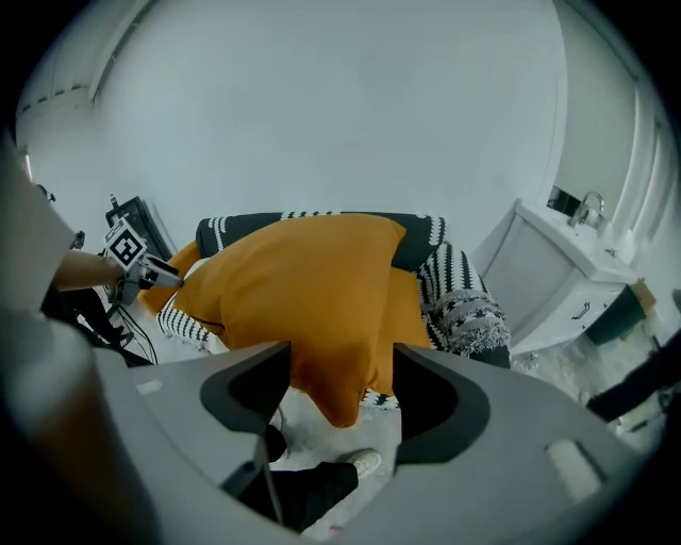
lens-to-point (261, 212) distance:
0.853 m
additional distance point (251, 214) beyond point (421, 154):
0.304 m
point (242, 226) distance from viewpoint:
0.844 m
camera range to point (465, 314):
0.416 m
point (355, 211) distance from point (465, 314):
0.630 m
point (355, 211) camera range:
0.763 m
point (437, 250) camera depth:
0.678 m
